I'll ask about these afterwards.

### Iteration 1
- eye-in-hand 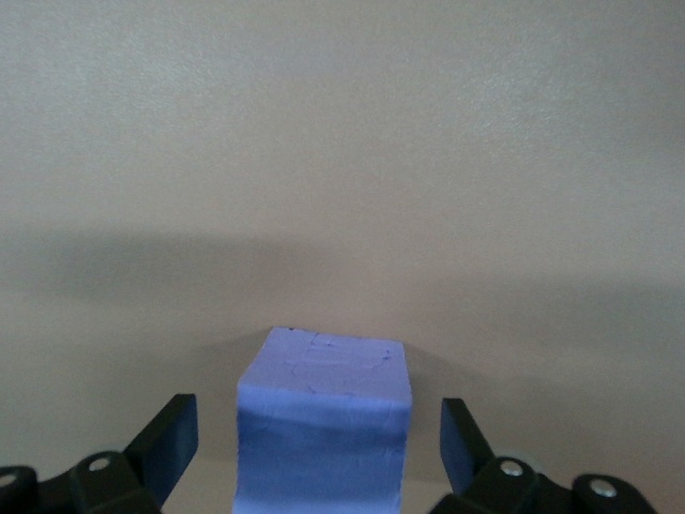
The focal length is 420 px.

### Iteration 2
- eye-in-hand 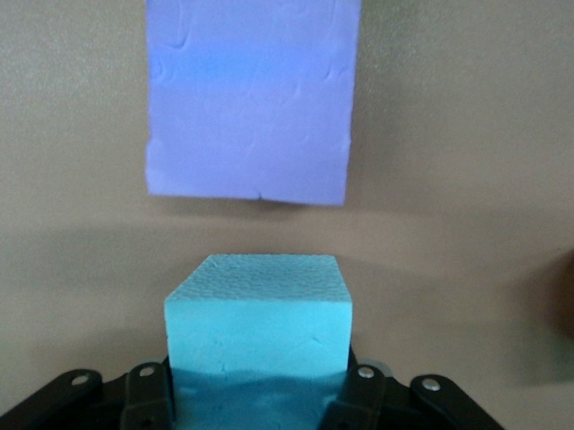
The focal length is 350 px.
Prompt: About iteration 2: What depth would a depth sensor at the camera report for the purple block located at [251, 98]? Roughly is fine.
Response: approximately 10 cm

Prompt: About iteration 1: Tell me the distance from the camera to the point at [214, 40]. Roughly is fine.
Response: approximately 17 cm

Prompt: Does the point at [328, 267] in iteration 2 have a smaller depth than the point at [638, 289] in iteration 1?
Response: yep

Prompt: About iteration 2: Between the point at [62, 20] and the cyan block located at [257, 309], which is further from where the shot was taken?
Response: the point at [62, 20]

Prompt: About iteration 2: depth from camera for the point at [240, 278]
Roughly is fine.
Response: approximately 13 cm

